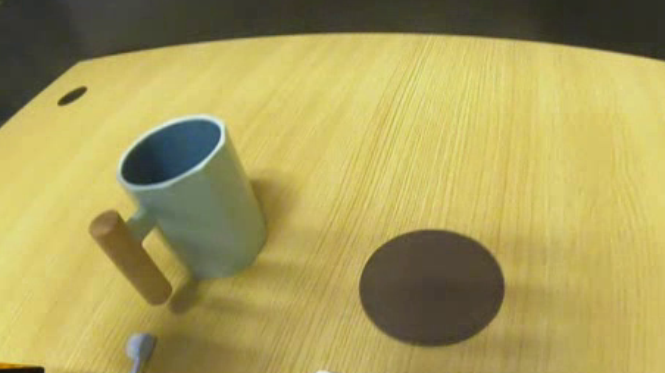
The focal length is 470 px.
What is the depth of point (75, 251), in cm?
31.5
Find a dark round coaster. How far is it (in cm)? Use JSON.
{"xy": [434, 276], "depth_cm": 27.7}
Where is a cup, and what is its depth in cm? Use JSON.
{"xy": [225, 225], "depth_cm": 26.2}
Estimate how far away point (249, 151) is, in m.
0.372
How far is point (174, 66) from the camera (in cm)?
51.5
